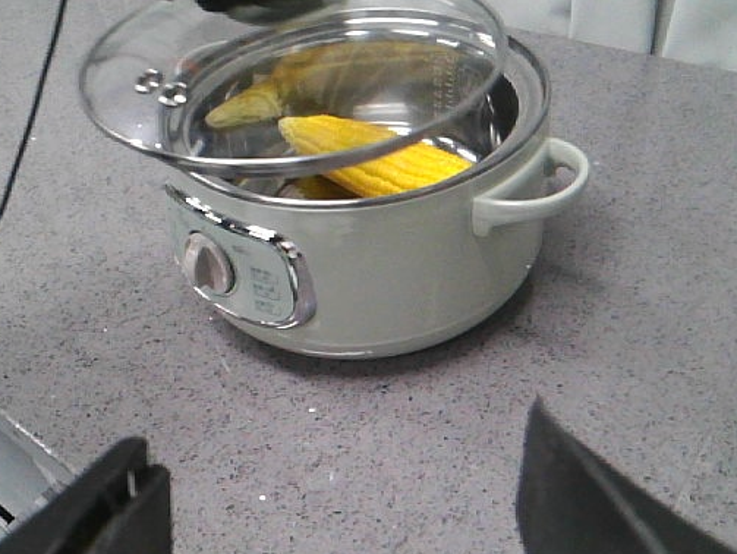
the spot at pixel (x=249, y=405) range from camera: 43.8 centimeters
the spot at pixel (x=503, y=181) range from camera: 38.5 centimeters
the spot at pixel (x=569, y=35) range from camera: 76.7 centimeters
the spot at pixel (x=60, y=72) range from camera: 80.2 centimeters
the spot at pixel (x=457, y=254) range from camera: 39.3 centimeters
